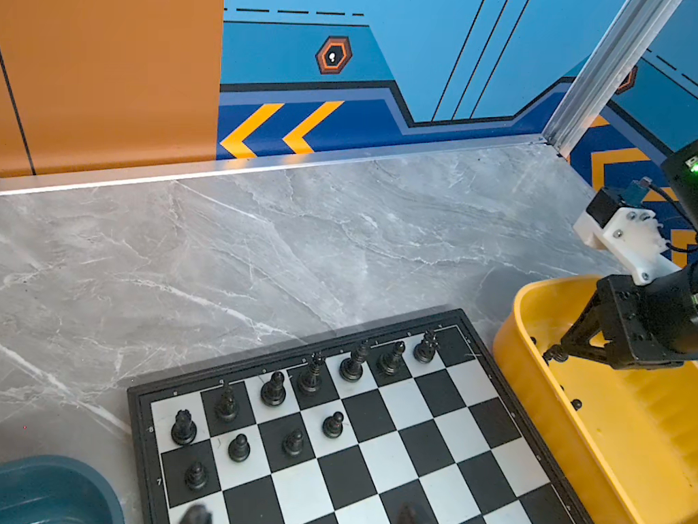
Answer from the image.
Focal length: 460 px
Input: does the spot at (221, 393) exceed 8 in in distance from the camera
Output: Yes
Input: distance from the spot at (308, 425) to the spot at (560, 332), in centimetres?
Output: I get 30.2 cm.
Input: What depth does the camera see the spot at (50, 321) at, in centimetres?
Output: The depth is 36.2 cm.
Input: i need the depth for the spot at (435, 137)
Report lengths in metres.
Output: The camera is 0.725 m from the spot at (435, 137).
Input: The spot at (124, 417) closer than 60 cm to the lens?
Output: Yes
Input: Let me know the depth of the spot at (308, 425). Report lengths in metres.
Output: About 0.351 m.
